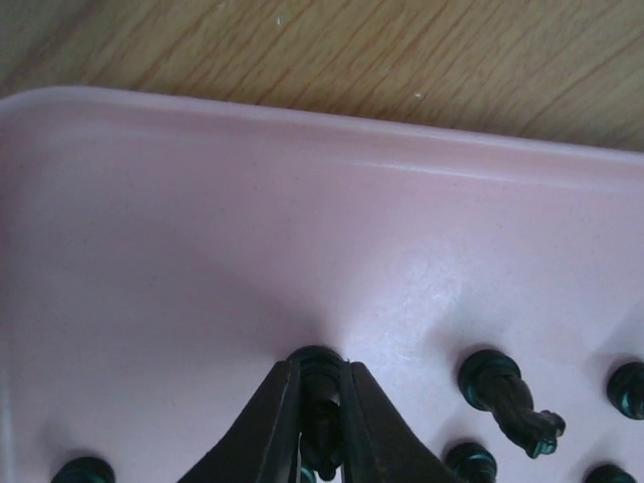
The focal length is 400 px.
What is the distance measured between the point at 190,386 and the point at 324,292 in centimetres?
4.4

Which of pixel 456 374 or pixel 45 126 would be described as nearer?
pixel 45 126

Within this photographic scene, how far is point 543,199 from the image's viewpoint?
0.348ft

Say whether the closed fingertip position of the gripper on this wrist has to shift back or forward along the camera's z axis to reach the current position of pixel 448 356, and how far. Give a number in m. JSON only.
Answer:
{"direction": "forward", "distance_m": 0.017}

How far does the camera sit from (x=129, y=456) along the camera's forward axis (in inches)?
4.18

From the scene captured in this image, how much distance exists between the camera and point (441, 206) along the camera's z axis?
0.10 m

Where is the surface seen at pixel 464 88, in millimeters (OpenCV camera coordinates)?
(37, -40, 100)

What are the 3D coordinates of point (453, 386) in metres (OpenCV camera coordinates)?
(0.040, 0.042, 0.115)

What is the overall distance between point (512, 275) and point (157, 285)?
0.313 ft

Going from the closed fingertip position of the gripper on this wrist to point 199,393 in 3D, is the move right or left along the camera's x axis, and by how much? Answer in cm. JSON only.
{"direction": "left", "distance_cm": 3.3}

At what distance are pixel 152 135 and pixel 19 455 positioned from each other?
9.0 cm

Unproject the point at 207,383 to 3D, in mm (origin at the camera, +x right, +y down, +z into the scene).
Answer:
(-30, 38, 105)

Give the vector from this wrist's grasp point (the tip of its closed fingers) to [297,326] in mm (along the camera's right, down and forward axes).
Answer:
(-6, -12, 10)

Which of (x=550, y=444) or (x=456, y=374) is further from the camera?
(x=456, y=374)

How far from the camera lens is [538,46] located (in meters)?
0.10

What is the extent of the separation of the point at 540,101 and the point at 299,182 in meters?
0.07

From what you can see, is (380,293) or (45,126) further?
(380,293)

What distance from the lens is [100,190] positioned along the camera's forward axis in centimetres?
9.2

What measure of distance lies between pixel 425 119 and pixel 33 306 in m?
0.11

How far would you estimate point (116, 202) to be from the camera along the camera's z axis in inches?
3.65

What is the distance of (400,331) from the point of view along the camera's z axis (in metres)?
0.11

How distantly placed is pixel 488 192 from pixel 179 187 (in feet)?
0.26

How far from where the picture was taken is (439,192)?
102mm

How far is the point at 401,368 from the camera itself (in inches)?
4.39

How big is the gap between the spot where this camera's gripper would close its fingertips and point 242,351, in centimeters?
2.4
